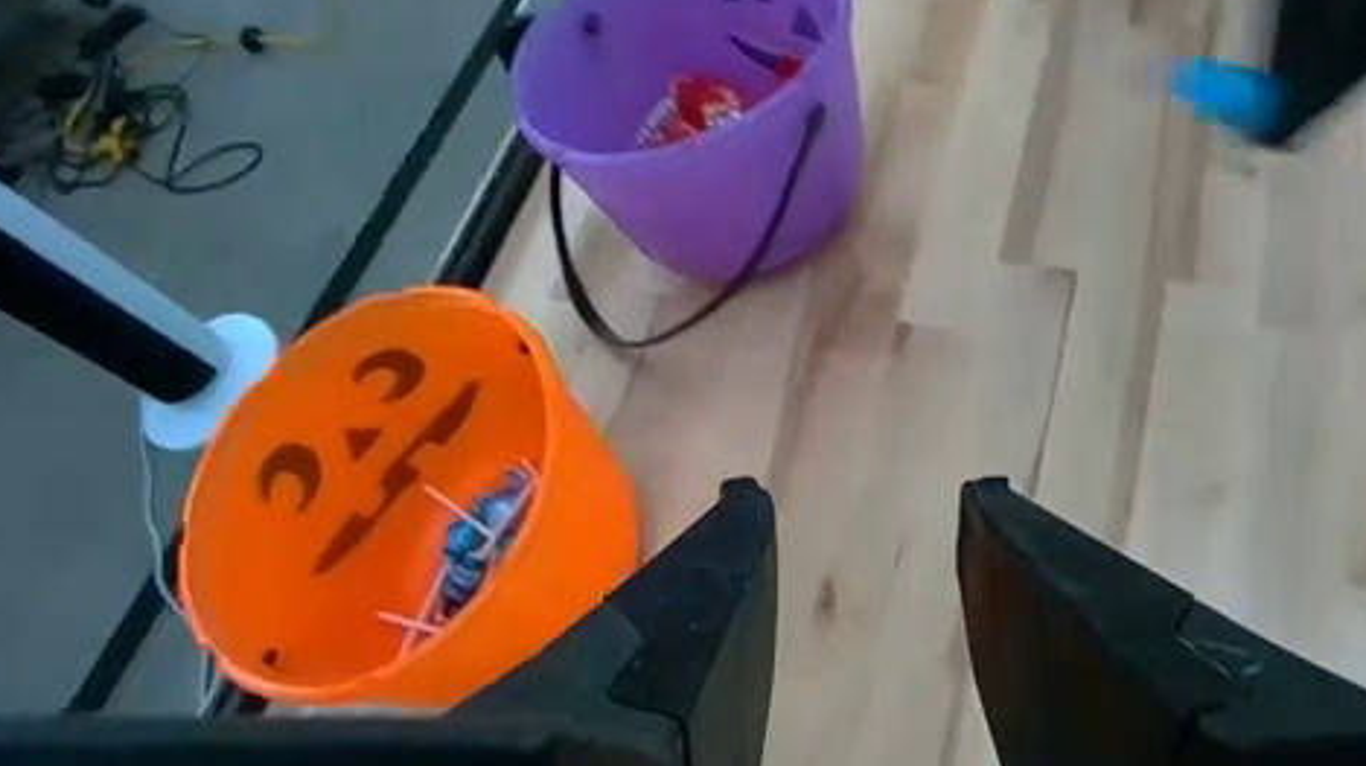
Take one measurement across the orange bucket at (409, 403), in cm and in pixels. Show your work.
Actual size ~ 17.2 cm
Opposite edges: (195, 634), (573, 398)
Size in the image = sqrt((573 - 195)**2 + (634 - 398)**2) = 446 px
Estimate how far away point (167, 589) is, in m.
1.609
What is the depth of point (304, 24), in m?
2.396
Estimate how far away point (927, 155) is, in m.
0.561
